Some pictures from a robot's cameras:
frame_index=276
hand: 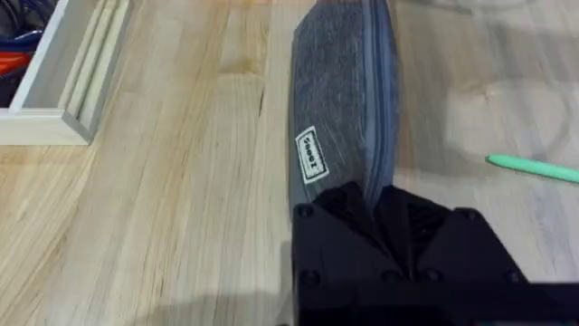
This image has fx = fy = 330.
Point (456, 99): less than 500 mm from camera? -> yes
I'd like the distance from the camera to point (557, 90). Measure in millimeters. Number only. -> 312
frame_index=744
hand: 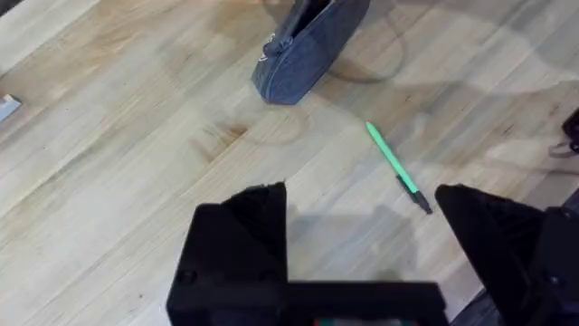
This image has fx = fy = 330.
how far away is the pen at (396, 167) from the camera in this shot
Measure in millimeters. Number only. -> 441
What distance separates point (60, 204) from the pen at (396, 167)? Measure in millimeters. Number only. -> 460
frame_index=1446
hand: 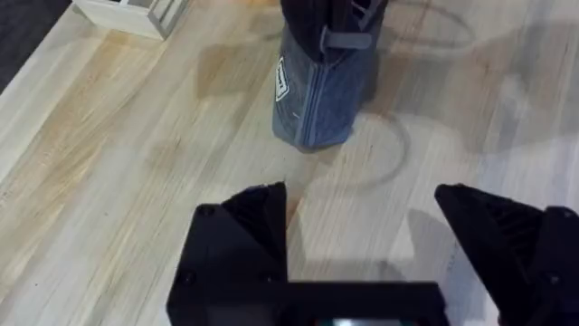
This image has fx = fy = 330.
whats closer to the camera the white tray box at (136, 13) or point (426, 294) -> point (426, 294)
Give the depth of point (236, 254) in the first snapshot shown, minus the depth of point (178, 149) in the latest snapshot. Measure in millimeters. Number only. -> -102
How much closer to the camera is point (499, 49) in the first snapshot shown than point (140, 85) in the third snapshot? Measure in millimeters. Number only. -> 51
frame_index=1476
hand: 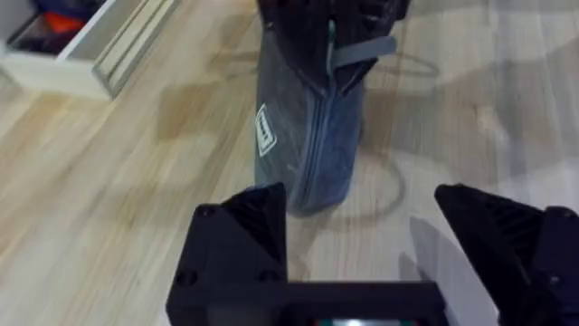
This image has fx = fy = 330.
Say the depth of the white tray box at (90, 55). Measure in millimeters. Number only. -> 342
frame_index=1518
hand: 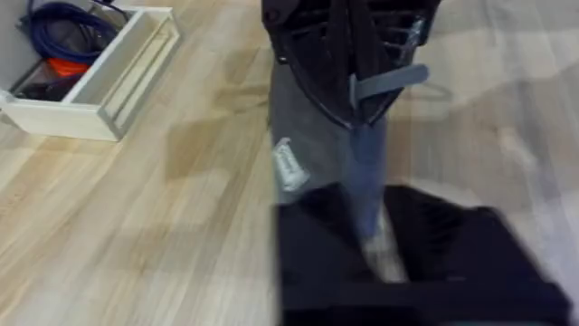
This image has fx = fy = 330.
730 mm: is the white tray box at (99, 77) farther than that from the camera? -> no
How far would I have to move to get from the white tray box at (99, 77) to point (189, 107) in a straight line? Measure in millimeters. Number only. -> 94
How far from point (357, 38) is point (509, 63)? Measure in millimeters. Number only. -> 285
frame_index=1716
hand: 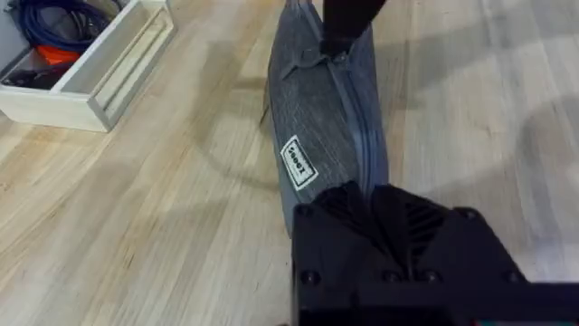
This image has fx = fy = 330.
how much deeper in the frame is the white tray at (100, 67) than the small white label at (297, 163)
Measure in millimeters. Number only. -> 111
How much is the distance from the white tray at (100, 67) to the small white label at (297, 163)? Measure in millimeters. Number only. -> 252
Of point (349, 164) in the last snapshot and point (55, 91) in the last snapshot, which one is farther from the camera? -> point (55, 91) in the last snapshot
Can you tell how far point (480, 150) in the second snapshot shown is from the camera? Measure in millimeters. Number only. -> 447
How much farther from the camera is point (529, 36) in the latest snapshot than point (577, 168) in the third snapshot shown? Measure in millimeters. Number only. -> 100
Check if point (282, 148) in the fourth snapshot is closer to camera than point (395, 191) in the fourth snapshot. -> yes
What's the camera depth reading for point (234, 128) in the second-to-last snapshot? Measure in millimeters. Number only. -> 330
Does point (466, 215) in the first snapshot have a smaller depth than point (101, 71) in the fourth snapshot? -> yes
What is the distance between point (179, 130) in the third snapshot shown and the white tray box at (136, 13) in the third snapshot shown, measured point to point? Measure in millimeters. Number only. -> 145
